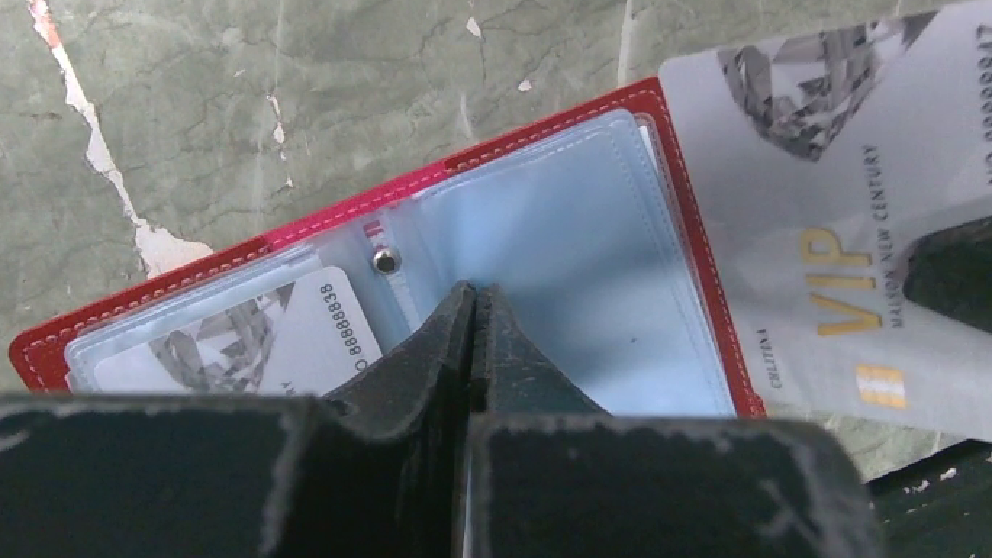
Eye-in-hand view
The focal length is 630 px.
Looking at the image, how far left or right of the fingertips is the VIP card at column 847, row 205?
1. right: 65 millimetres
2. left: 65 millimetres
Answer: 1
